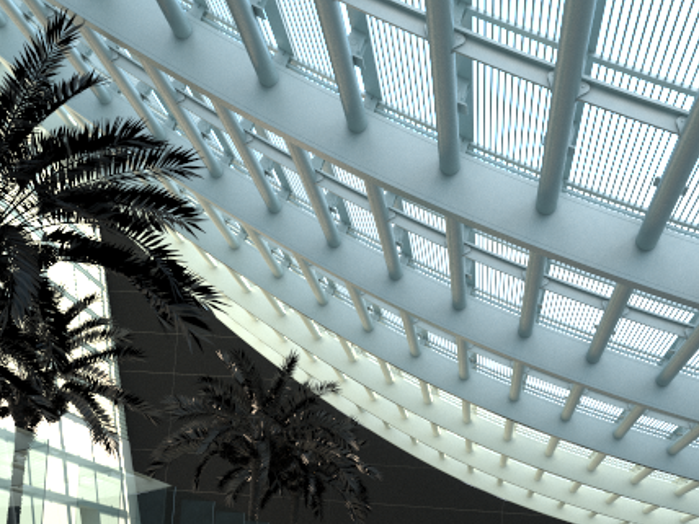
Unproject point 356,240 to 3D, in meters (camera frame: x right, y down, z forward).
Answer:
(0.09, -0.26, 19.84)

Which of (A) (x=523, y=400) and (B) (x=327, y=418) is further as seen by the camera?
(B) (x=327, y=418)

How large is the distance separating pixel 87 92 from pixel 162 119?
1.13 metres

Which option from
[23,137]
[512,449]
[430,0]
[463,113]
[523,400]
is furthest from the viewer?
[512,449]

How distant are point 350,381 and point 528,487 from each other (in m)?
5.44

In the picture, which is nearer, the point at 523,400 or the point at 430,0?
the point at 430,0

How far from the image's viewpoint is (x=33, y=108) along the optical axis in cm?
1389

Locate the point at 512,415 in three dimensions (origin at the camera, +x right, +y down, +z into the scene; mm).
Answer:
(2858, 2677, 25166)

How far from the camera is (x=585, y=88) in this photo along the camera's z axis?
34.8 ft

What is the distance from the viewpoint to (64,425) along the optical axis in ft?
123

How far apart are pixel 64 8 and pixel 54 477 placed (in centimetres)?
452

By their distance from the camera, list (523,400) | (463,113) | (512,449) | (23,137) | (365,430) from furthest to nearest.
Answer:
(365,430) > (512,449) > (523,400) > (23,137) > (463,113)

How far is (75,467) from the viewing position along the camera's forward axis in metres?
14.3

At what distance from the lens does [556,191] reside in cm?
1278

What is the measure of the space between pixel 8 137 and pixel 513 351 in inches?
308

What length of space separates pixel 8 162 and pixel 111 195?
116 cm

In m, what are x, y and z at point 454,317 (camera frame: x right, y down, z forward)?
(1.41, 0.76, 19.48)

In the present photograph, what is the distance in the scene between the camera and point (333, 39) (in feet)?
38.2

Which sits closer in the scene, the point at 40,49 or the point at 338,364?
the point at 40,49

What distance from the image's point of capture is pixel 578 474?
30787 millimetres

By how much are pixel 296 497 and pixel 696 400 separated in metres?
23.1

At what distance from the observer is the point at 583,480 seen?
30.7 meters

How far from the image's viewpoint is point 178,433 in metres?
32.7
